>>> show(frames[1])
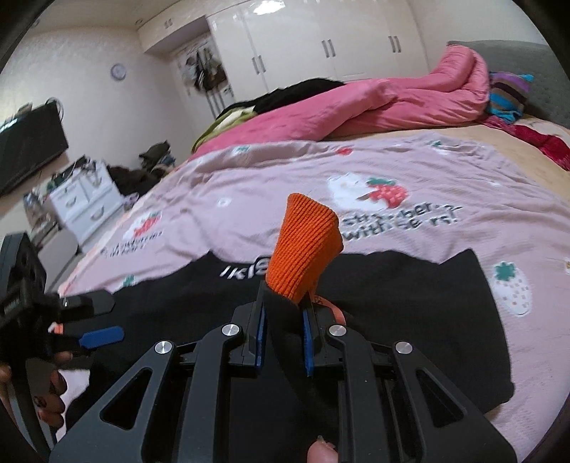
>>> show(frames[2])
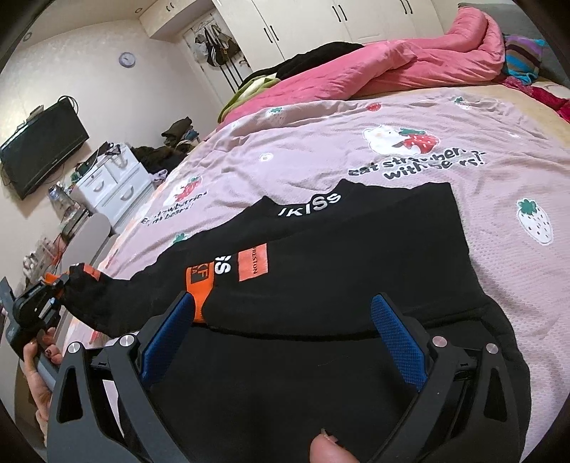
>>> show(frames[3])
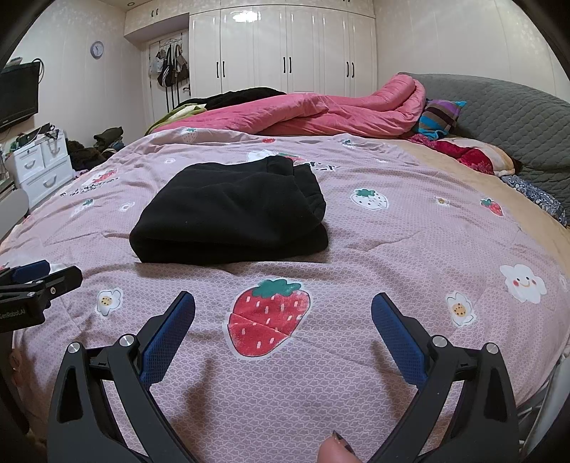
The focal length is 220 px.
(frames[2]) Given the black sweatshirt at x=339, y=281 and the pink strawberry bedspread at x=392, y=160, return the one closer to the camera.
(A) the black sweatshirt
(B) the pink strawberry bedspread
A
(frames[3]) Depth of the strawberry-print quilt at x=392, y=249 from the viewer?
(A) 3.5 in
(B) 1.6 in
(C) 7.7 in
C
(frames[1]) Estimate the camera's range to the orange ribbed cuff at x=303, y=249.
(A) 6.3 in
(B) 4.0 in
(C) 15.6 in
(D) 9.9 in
B
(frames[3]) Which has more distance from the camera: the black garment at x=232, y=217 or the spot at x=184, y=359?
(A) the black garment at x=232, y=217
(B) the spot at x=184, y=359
A
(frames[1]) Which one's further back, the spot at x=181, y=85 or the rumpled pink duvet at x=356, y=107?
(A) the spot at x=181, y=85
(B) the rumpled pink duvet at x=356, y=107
A
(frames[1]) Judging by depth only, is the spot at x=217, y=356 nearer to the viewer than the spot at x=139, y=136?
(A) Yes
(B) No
A
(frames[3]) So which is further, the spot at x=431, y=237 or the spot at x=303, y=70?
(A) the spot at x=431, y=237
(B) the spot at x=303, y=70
B
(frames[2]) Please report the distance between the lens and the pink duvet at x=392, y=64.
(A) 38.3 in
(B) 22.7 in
B
